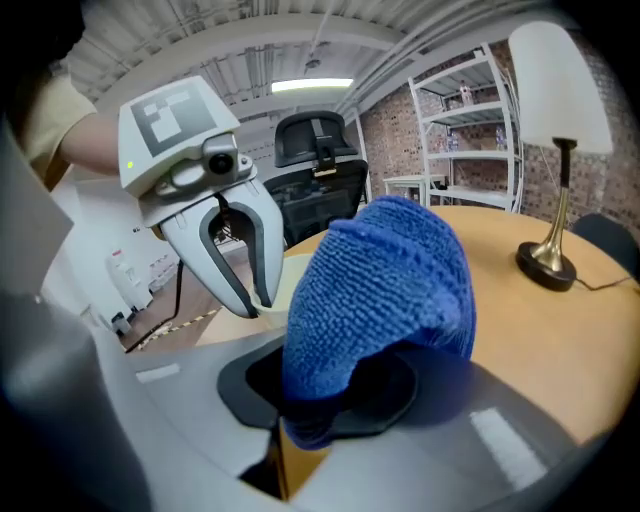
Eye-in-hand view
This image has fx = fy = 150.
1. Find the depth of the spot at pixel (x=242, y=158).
Approximately 10.1 centimetres.
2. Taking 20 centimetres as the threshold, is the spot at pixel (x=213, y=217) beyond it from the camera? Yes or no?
No
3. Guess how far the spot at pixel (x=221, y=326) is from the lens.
It's roughly 20.6 centimetres from the lens.
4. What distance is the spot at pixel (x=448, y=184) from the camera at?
The depth is 167.3 centimetres.
